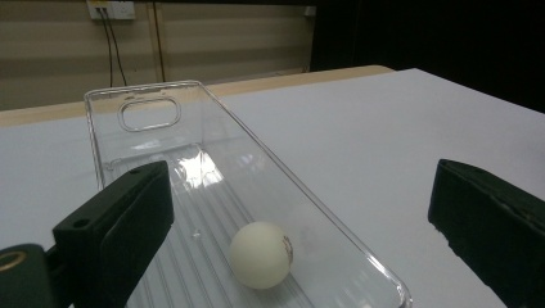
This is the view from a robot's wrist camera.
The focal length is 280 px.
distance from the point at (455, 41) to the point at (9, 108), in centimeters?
~175.4 cm.

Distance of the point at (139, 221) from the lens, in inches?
~2.8 in.

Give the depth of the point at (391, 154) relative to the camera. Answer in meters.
~0.336 m.

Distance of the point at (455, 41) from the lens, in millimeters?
~929 mm.

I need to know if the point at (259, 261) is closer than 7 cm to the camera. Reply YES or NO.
NO.

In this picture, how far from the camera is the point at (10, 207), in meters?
~0.221 m.

